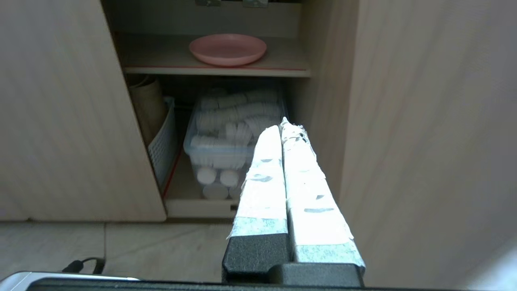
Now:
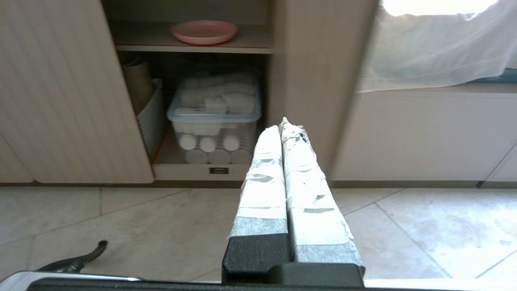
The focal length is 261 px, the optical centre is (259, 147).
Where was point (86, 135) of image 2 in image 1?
[89, 171]
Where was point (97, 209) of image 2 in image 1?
[102, 252]
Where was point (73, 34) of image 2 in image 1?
[73, 59]
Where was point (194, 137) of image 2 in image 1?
[213, 170]
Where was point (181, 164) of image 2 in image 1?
[198, 200]
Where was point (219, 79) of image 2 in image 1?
[239, 98]
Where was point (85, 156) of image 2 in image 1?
[88, 193]
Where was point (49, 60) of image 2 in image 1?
[44, 88]
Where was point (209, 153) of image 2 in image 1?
[230, 188]
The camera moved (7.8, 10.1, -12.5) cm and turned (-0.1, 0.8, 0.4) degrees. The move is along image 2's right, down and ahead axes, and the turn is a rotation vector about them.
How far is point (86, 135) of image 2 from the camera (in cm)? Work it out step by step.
Same point in image 1: (89, 171)
Lens distortion: small
Without the rotation = (89, 171) rotated by (0.1, -0.8, -0.4) degrees = (84, 172)
Parallax in y = 172 − 135 = 37 px
Pixels from centre = 172 − 147 = 25 px
Depth = (focal length × move down − pixels from centre × move ahead) ÷ parallax = (261 × 10.1 − 25 × (-12.5)) ÷ 37 = (2636.1 − (-312.5)) ÷ 37 = 2948.6 ÷ 37 = 79.7 cm
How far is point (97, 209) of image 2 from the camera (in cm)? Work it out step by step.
Same point in image 1: (102, 252)
Lens distortion: small
Without the rotation = (102, 252) rotated by (0.1, -0.8, -0.4) degrees = (98, 253)
Parallax in y = 253 − 209 = 44 px
Pixels from centre = 253 − 147 = 106 px
Depth = (focal length × move down − pixels from centre × move ahead) ÷ parallax = (261 × 10.1 − 106 × (-12.5)) ÷ 44 = (2636.1 − (-1325)) ÷ 44 = 3961.1 ÷ 44 = 90.0 cm
